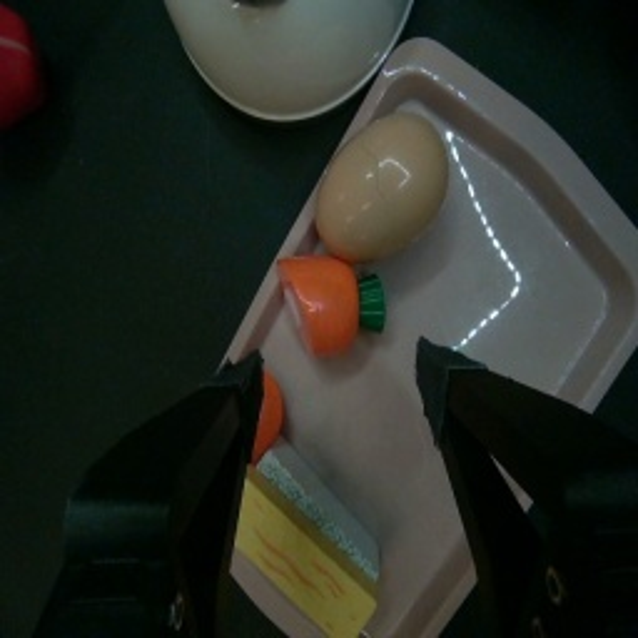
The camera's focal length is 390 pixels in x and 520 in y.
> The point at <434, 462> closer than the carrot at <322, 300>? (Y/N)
N
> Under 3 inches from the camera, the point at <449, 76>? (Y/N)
N
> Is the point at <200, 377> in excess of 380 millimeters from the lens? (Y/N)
N
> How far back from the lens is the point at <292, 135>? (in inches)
Looks like 8.0 inches.
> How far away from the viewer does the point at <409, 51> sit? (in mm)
I'd say 184 millimeters.
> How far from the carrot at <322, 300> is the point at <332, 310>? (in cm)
0.6 centimeters
